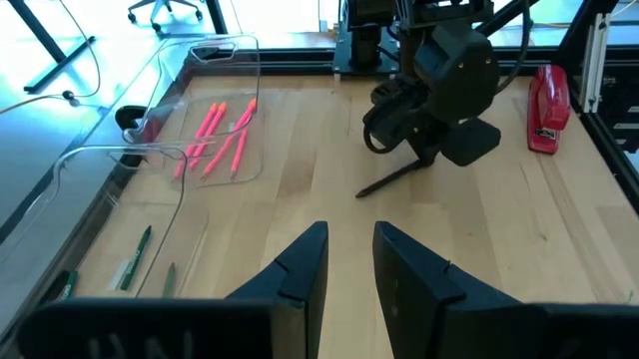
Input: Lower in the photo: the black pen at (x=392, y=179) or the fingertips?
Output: the fingertips
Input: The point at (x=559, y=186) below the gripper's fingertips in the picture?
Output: no
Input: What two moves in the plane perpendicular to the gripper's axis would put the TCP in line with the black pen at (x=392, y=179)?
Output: 90 mm to the right, then 100 mm down
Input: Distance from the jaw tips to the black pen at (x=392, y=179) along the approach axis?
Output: around 344 mm
